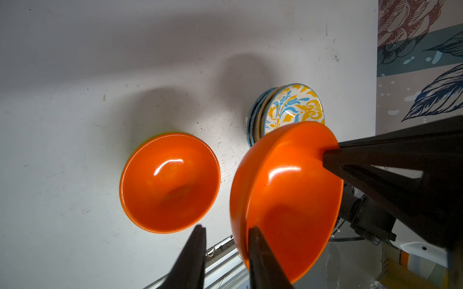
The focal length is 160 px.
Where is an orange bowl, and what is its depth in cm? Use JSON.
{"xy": [169, 185], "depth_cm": 23.6}
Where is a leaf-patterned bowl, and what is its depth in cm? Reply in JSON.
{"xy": [295, 105], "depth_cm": 25.7}
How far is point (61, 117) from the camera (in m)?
0.196
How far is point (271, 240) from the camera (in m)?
0.138
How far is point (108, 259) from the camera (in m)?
0.239
